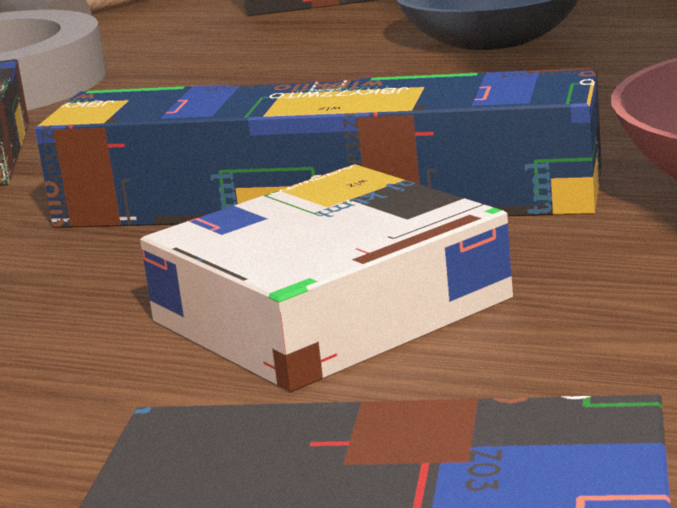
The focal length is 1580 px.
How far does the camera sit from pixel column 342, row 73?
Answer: 0.713m
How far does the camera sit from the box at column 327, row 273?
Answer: 0.419m
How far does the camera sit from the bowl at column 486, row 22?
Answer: 0.697m
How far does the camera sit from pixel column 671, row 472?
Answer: 0.359m
